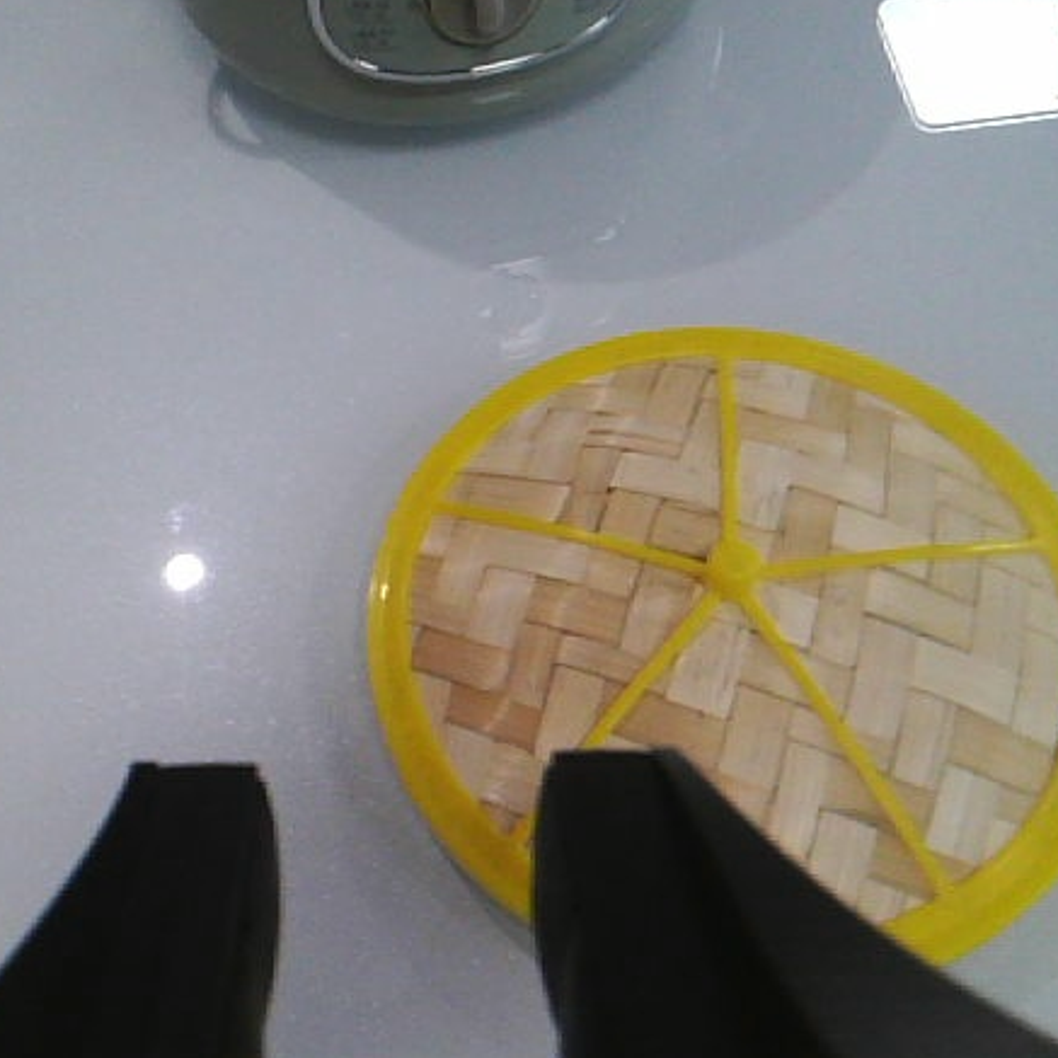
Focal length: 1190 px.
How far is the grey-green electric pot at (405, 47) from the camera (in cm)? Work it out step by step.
Physical size ≈ 17.5 cm
Edges: (216, 47), (647, 47)
Apparent size = 647 - 216 = 431 px
Depth = focal length × physical size / apparent size = 1190 × 17.5 / 431 = 48.3 cm
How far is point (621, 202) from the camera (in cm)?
48.0
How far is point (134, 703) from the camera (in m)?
0.397
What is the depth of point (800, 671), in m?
0.335
